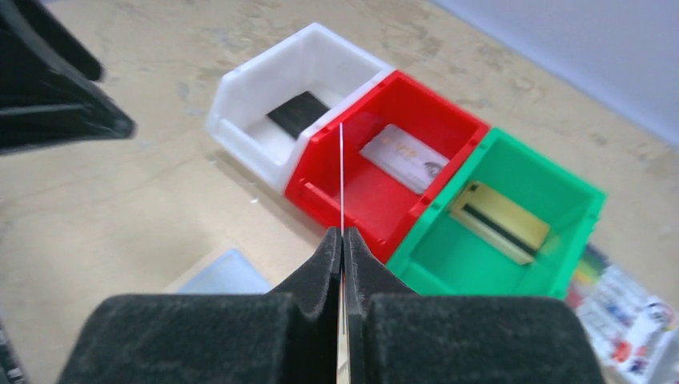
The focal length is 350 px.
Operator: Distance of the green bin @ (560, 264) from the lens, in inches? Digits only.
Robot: 11
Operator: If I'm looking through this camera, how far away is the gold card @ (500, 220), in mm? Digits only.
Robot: 369
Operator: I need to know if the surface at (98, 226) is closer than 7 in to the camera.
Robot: no
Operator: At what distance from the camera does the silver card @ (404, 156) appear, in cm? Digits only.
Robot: 40
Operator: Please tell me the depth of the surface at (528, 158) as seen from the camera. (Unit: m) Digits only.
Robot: 0.33
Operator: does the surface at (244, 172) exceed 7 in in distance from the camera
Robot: yes
